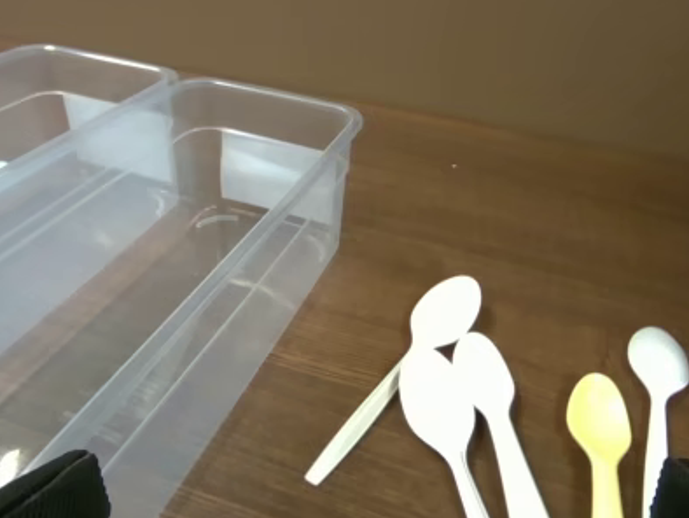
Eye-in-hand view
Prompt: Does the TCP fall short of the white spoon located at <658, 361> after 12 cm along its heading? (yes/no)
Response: Yes.

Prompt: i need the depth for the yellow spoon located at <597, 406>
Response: About 29.9 cm.

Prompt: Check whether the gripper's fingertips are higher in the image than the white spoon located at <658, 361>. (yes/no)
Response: No.

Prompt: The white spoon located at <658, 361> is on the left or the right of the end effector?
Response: Right.

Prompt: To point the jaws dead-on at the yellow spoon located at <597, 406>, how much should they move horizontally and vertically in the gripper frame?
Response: Right by 11.4 cm, down by 11.7 cm.

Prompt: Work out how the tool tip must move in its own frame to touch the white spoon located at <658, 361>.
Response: Right by 16.6 cm, down by 11.7 cm, forward by 21.7 cm.

